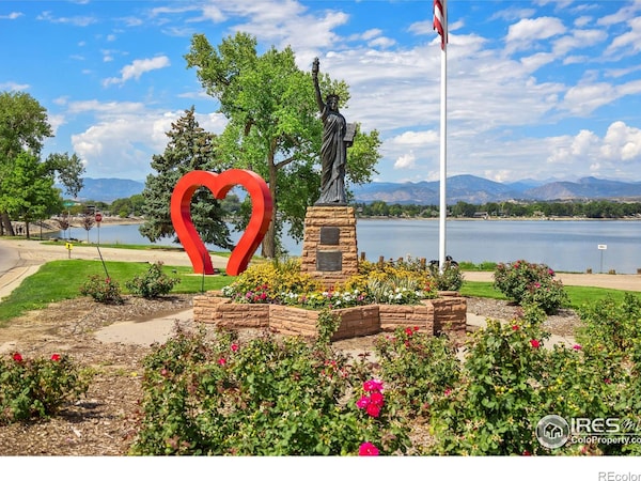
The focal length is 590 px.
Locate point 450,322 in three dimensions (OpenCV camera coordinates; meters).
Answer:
(2.15, 1.35, 9.78)

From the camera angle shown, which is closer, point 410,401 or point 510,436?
point 510,436

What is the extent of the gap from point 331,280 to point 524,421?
284 inches

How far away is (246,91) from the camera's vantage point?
1111 inches

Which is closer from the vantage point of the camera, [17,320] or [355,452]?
[355,452]

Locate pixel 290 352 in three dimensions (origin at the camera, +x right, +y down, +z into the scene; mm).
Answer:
(-301, 1103, 5842)

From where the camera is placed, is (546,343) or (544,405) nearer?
(544,405)

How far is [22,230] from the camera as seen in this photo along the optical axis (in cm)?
6543

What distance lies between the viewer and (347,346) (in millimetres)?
9255

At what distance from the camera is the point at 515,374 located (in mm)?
4450

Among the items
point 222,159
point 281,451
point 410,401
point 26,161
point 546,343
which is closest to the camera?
point 281,451

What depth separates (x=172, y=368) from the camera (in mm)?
6156

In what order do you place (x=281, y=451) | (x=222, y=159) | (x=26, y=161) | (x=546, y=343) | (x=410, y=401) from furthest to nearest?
1. (x=26, y=161)
2. (x=222, y=159)
3. (x=546, y=343)
4. (x=410, y=401)
5. (x=281, y=451)

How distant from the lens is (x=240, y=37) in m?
31.6

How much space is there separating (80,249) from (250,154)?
10.8 metres

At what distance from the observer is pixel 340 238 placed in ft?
37.9

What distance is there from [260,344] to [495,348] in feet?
7.36

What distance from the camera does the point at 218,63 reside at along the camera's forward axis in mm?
31368

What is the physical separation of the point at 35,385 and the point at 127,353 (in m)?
3.21

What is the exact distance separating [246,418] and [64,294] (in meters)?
11.3

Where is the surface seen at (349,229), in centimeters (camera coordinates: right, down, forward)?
(57, -22, 1154)

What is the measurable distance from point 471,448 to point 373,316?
609cm

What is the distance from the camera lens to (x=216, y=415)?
460cm
